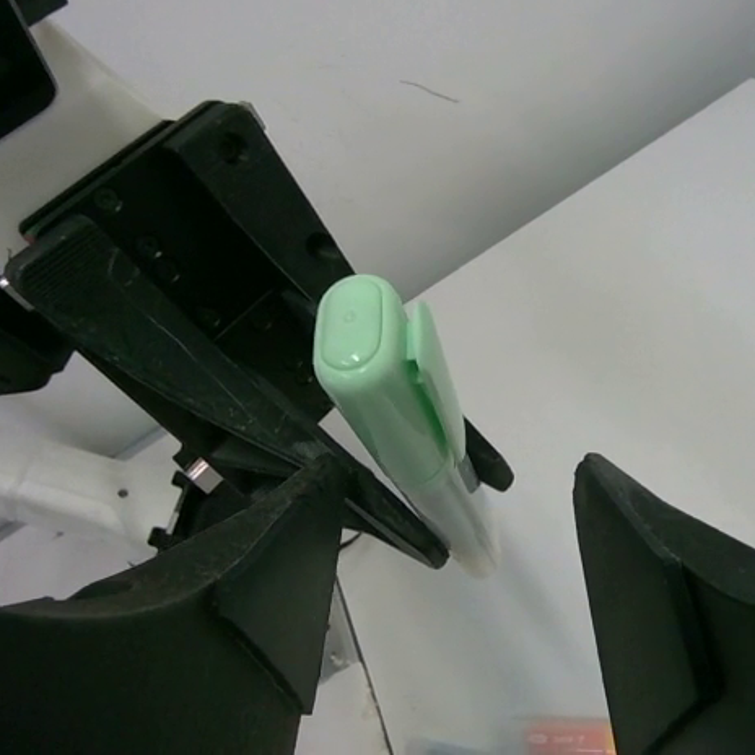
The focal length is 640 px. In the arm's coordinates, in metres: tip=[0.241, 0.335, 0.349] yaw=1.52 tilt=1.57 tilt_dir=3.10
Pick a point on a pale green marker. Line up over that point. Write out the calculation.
Pale green marker: at (381, 365)
Spot straight below the gripper: (458, 469)
Offset right in the image ≈ 0.008 m (as if seen from straight overhead; perspective puts the point's pixel left of the landing spot)
Offset up in the image ≈ -0.013 m (as if seen from straight overhead; perspective puts the point's pixel above the landing spot)
Image right, in the arm's axes = (cos(yaw), sin(yaw)) = (cos(1.52), sin(1.52)) = (0.051, 0.999)
Image up, in the arm's axes = (-sin(yaw), cos(yaw)) = (-0.999, 0.051)
Move = offset right × image right + offset up × image up = 0.008 × (0.051, 0.999) + (-0.013) × (-0.999, 0.051) = (0.013, 0.007) m
New position = tip + move = (0.241, 0.335) + (0.013, 0.007) = (0.254, 0.342) m
Length of the move = √(0.013² + 0.007²) = 0.015 m
Lined up already (within 0.02 m)? 0.015 < 0.02, so yes
